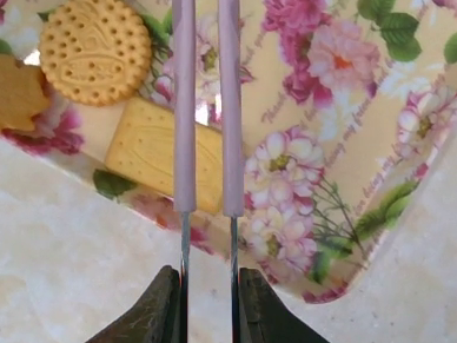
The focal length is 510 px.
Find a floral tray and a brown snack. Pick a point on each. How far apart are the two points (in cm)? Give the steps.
Floral tray: at (379, 14), depth ≈ 22.6 cm
Brown snack: at (94, 48), depth ≈ 21.8 cm
Gap in the image plane ≈ 12.6 cm
Depth gap = 22.6 − 21.8 = 0.8 cm
Straight-line distance = √(gap in the image plane² + depth gap²) = √(12.6² + 0.8²) = 12.6 cm
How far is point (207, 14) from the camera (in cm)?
22.7
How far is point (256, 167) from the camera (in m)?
0.234
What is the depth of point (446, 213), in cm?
24.0
